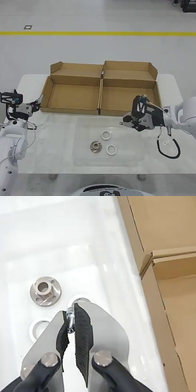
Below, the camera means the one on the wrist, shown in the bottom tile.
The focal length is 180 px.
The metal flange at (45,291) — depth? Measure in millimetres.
305 mm
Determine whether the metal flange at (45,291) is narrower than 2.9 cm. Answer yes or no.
no
